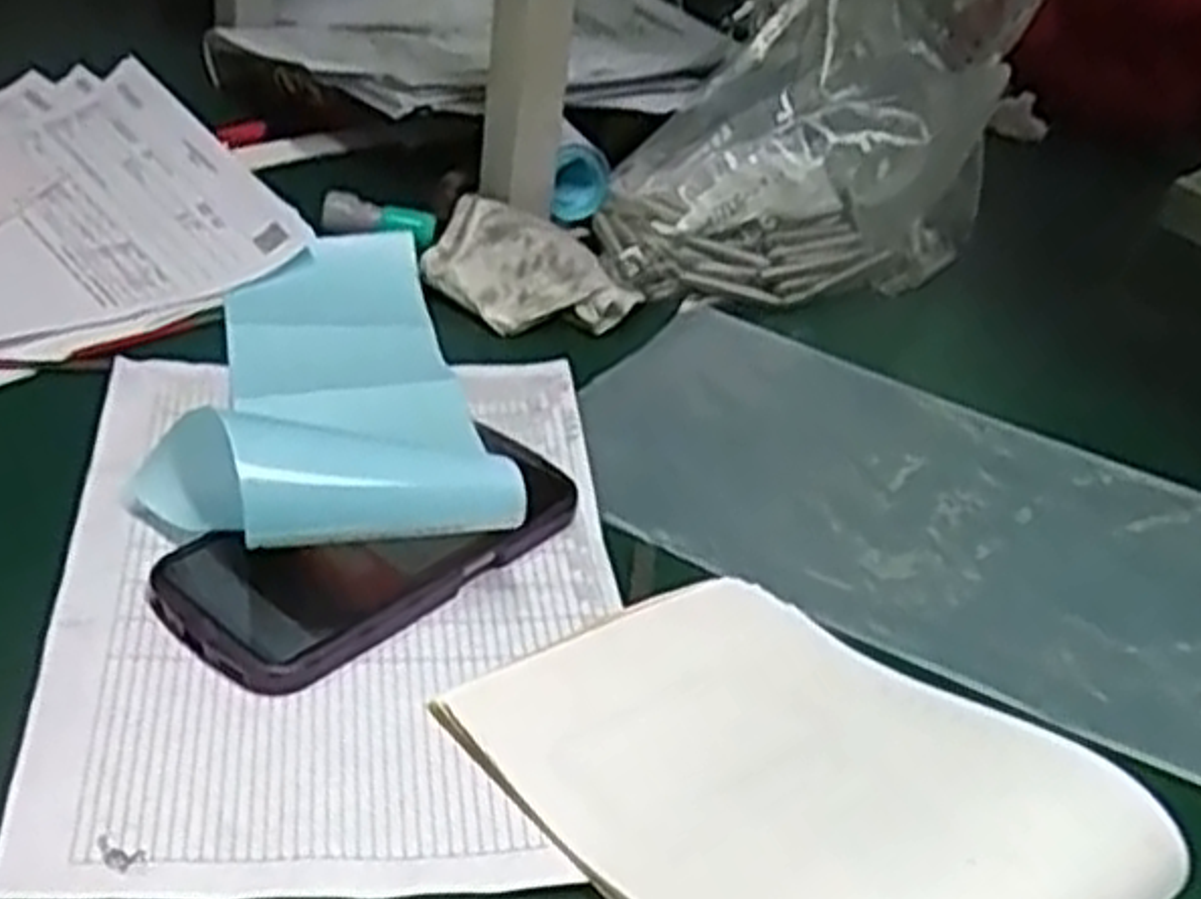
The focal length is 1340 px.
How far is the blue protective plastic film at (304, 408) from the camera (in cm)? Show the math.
Endpoints: (127, 490), (526, 492)
Actual size ~ 17.4 cm
Apparent size = sqrt((526 - 127)**2 + (492 - 490)**2) = 399 px
Depth = focal length * actual size / apparent size = 1340 * 17.4 / 399 = 58.4 cm
